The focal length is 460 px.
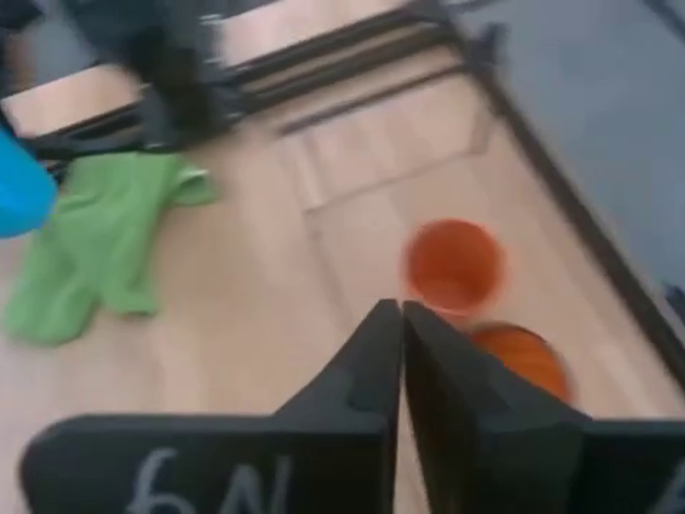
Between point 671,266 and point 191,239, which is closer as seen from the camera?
point 191,239

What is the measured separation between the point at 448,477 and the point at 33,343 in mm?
590

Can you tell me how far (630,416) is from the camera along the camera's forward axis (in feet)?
1.324

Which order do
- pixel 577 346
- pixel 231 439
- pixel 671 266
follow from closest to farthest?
pixel 231 439, pixel 577 346, pixel 671 266

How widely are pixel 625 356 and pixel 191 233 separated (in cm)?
49.2

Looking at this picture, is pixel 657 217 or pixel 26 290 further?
pixel 657 217

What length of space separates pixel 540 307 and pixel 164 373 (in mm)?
393

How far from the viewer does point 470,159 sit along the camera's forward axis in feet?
1.830

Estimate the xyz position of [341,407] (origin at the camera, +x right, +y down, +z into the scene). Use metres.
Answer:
(0.000, 0.020, 0.060)

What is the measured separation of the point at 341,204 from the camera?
1.815 feet

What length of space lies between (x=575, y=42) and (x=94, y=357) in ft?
6.425

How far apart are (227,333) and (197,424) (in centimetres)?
48.9

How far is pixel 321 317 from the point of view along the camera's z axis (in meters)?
0.500

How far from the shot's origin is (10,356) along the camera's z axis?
0.525 meters

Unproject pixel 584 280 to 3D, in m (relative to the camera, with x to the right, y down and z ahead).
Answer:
(0.252, 0.024, 0.472)

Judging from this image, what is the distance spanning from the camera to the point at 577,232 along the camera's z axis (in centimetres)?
49.3

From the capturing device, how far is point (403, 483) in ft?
1.394

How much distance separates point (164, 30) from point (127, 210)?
0.206 meters

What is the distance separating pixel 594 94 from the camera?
1634 millimetres

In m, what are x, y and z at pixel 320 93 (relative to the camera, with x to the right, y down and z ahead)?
(-0.030, -0.226, 0.635)

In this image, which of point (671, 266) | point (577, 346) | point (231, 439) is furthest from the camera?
point (671, 266)

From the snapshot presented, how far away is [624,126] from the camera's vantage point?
155.8 centimetres

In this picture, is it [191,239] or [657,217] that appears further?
[657,217]
